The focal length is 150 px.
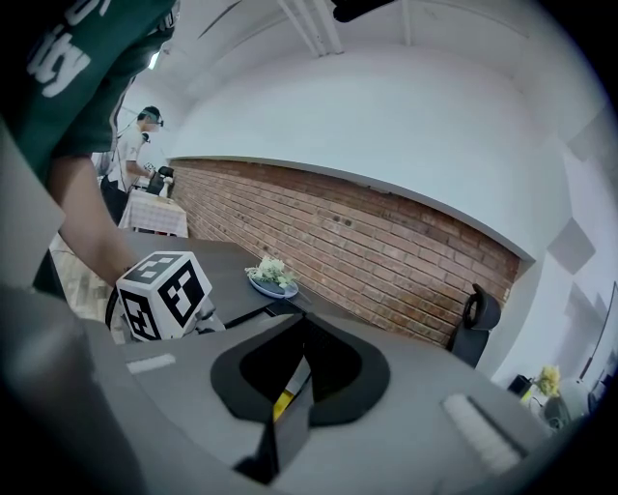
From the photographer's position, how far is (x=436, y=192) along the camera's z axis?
52.7 cm

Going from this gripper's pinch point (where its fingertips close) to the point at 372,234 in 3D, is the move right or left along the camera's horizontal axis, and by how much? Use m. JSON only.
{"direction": "right", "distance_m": 0.365}

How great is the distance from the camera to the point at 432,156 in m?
0.533

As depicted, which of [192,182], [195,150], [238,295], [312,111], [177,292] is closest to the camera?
[177,292]

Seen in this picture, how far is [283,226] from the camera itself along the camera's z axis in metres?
0.999

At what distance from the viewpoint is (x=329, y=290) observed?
0.830 meters

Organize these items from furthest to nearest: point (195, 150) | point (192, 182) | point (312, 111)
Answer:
point (192, 182) → point (195, 150) → point (312, 111)

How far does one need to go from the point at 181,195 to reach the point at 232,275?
2.279 m

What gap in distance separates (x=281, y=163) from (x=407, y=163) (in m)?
0.774

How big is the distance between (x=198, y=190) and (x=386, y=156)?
2078 millimetres

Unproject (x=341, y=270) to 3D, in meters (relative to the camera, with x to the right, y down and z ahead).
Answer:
(0.197, 0.153, 0.815)

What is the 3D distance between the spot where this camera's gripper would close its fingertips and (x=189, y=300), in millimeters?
117

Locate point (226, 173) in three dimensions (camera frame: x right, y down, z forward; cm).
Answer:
(-84.9, -73.8, 135.0)

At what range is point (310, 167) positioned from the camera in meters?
0.832

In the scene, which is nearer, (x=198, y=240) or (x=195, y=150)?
(x=198, y=240)

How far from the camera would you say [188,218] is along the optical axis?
64.78 inches

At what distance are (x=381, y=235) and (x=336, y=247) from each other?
263 millimetres

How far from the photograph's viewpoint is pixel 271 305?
1.384 ft

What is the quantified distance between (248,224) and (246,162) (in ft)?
2.050

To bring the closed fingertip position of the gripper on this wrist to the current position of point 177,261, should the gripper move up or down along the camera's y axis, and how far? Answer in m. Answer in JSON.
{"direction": "up", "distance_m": 0.035}

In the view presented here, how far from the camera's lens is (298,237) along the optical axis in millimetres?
942

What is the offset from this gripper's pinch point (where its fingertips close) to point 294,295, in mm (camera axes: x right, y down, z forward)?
(-53, 209, 607)

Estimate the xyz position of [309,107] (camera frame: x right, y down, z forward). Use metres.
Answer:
(0.019, -0.981, 0.835)

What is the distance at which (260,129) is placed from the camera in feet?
3.316

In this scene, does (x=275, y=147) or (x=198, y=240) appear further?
(x=275, y=147)

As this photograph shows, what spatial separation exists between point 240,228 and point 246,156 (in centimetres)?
60.2

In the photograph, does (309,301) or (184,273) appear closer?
(184,273)
